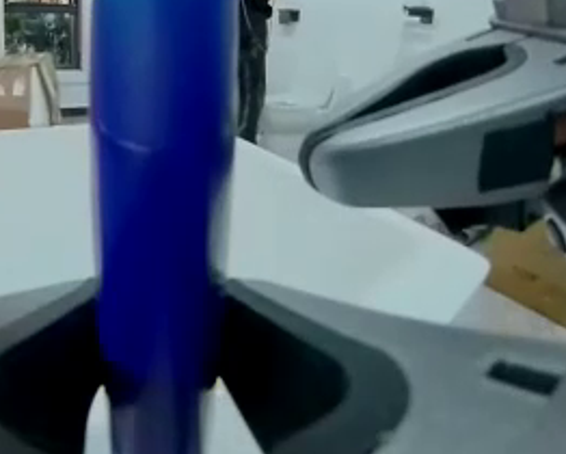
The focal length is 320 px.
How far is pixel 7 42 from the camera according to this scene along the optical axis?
185.7 centimetres

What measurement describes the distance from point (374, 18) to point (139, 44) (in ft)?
8.33

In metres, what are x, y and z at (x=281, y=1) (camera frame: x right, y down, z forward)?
(0.111, -1.953, 2.502)

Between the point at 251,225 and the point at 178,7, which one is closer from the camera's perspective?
the point at 178,7

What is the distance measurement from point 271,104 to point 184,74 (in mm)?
2150

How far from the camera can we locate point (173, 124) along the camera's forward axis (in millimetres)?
71

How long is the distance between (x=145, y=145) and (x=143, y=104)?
10mm

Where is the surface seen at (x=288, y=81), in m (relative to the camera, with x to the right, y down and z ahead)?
(0.100, -1.260, 2.759)

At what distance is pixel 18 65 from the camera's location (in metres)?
1.01

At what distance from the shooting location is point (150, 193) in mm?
76

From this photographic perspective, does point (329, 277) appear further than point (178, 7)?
Yes

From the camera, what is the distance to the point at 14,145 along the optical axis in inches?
20.21

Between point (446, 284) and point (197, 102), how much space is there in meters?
0.38

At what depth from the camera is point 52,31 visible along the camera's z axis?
211.0 centimetres

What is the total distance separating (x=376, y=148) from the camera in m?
0.10

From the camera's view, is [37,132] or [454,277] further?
[37,132]

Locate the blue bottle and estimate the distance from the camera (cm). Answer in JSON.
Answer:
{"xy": [163, 215], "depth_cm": 7.9}

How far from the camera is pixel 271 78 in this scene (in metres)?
2.88
